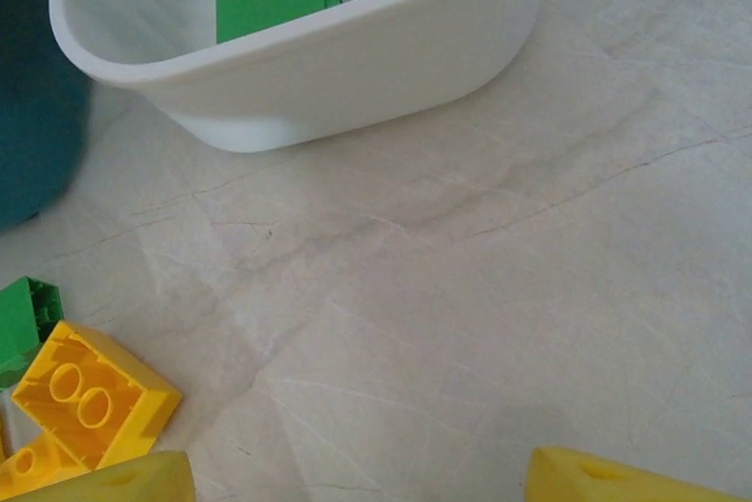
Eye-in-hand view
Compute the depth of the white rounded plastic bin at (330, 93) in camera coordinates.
15.9 centimetres.

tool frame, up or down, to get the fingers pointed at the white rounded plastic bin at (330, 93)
Up.

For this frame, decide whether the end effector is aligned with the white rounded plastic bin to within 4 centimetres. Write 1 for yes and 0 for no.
0

